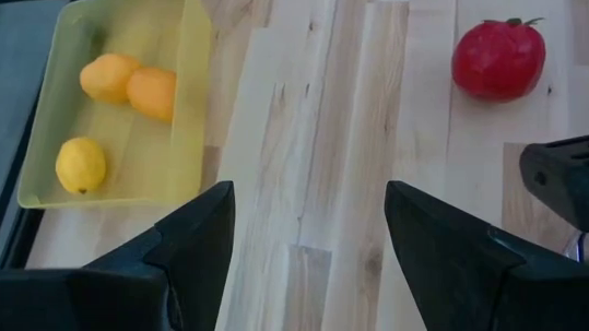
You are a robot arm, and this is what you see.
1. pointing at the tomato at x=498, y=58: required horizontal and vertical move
Right: 154 mm, then up: 22 mm
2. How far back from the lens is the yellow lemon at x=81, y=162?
About 391 mm
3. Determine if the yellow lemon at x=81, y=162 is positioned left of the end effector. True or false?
True
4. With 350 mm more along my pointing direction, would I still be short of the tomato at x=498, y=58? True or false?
False
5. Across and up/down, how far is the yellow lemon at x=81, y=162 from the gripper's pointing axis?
Left: 229 mm, then down: 103 mm
